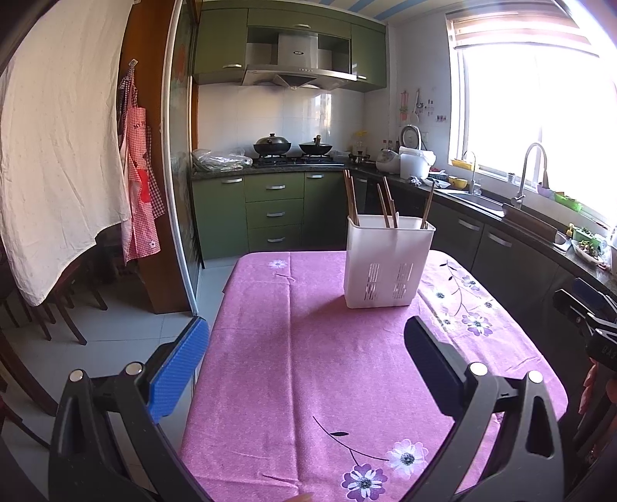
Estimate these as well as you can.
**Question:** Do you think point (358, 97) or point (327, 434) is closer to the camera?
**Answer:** Point (327, 434).

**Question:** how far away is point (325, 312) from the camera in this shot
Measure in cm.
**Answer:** Around 41 cm.

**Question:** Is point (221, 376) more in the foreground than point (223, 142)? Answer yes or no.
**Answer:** Yes.

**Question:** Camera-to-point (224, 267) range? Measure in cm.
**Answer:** Around 193 cm.

